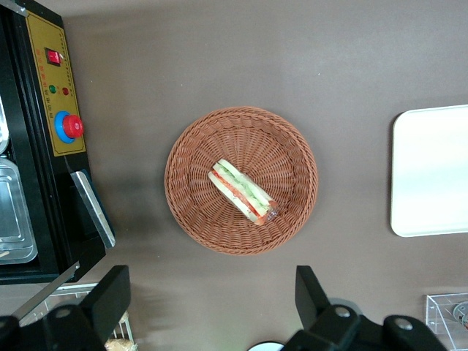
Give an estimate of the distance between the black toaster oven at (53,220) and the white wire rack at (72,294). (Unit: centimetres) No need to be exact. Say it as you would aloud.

thirty-one centimetres

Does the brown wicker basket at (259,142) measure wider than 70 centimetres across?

nope

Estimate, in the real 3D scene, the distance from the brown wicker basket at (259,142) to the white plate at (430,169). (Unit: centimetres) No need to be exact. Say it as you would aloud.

thirty-five centimetres

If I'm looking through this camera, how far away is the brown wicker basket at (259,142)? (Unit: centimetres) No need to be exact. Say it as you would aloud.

fifty-six centimetres

